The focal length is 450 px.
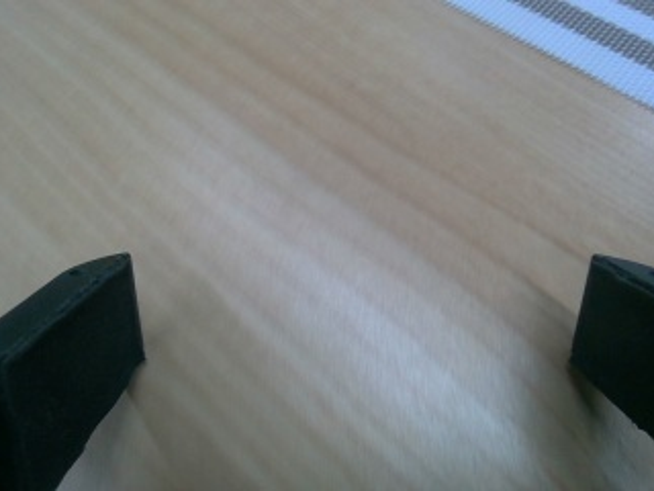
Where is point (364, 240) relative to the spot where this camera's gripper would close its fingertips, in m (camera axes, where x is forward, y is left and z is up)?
(-0.003, -0.003, 0.008)

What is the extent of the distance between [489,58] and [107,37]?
0.12 meters

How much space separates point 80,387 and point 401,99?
108 millimetres

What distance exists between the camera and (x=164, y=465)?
0.290ft

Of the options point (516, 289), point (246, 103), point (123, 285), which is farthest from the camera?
point (246, 103)

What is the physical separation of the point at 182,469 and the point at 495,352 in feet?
0.23

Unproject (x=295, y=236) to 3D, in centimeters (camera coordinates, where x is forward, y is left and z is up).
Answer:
(11.0, 0.8, 0.2)

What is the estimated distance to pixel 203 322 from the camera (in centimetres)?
10.1

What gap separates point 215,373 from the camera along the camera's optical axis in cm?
9.6

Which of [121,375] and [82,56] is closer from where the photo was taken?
[121,375]

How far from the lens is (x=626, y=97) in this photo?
131 mm

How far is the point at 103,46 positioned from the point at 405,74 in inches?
3.77

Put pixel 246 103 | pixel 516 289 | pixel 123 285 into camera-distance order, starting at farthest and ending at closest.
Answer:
1. pixel 246 103
2. pixel 516 289
3. pixel 123 285

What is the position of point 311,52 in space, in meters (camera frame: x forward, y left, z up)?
(0.138, 0.005, 0.060)

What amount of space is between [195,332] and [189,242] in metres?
0.02

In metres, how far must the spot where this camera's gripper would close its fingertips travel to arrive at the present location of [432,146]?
0.04

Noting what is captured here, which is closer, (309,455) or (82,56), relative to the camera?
(309,455)

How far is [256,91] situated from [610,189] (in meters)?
0.10

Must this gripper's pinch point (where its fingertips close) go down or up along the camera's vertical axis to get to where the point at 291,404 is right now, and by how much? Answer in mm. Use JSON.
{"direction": "down", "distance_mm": 27}

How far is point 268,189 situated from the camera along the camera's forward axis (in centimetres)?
11.6

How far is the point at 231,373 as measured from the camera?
3.79 inches

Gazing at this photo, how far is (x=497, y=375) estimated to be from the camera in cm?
9.7

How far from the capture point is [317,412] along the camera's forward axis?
3.67 inches

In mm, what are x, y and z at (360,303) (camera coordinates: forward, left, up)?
(103, -8, -13)

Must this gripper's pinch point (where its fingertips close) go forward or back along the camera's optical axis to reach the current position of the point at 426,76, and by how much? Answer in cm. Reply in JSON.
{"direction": "forward", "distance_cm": 2.1}

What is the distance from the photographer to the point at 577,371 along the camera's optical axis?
0.10 m
